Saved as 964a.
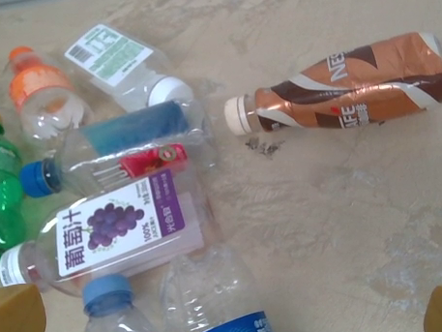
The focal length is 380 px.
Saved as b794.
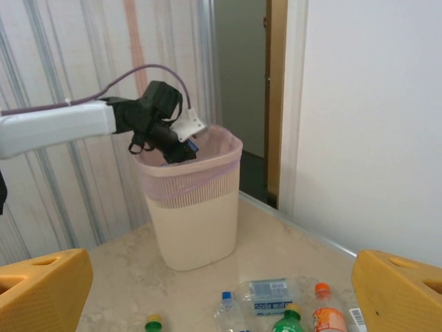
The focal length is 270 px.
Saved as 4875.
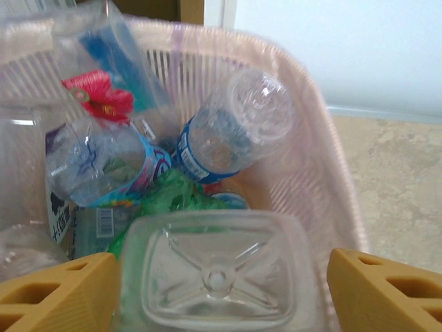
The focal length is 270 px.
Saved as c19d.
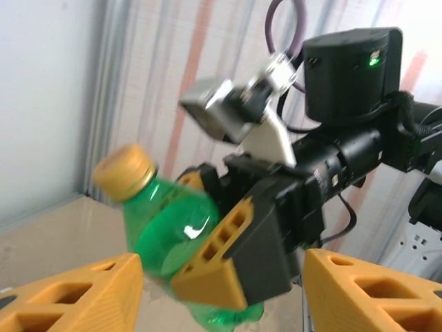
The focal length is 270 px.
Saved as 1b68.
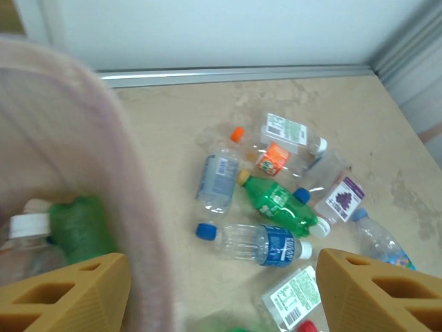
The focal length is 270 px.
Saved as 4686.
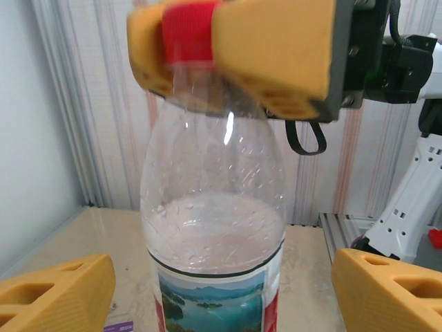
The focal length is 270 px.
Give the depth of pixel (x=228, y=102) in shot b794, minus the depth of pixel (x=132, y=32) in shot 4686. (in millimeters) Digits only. 3191
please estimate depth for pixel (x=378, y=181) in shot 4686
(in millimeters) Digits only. 707
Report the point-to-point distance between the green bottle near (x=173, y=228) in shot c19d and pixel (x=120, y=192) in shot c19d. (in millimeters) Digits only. 35
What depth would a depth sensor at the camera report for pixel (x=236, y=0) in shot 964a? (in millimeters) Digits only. 440
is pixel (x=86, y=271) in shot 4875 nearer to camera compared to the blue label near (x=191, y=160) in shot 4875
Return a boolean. true
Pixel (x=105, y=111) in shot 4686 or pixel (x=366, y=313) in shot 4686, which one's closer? pixel (x=366, y=313) in shot 4686
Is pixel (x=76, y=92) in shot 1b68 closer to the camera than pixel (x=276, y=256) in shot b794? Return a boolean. true
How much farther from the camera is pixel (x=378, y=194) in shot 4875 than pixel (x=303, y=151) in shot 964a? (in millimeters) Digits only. 178
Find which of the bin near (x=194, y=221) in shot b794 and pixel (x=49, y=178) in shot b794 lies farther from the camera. pixel (x=49, y=178) in shot b794
